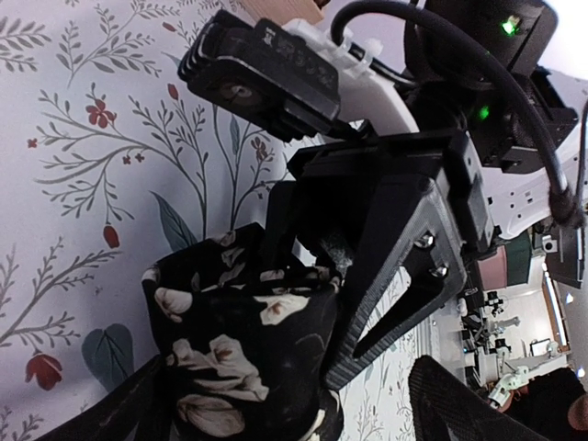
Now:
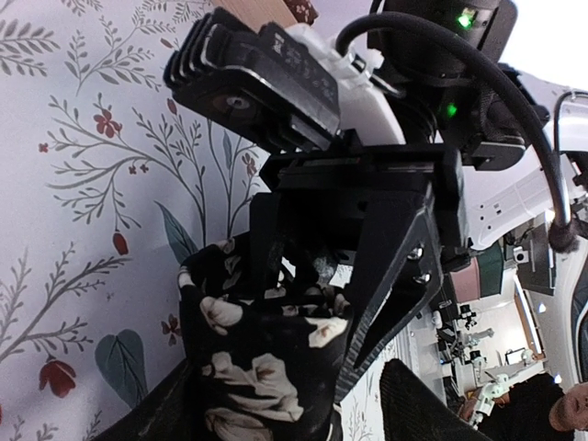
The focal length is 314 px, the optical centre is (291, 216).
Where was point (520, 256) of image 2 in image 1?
[549, 245]
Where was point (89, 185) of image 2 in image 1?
[79, 178]
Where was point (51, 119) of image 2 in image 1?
[41, 114]
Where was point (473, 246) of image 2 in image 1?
[501, 235]
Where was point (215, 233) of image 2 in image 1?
[217, 223]
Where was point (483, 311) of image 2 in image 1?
[510, 299]
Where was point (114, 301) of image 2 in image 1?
[103, 295]
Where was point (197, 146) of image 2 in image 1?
[200, 132]
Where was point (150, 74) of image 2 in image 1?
[149, 60]
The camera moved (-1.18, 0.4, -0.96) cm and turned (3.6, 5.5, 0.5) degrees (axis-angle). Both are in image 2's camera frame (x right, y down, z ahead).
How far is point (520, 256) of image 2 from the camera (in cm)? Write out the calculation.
Same point in image 1: (549, 245)
Lens distortion: too large to triangulate
Depth by eye ≈ 80.8 cm
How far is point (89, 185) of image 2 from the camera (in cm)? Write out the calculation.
Same point in image 1: (79, 178)
Lens distortion: too large to triangulate
Depth by eye ≈ 9.7 cm
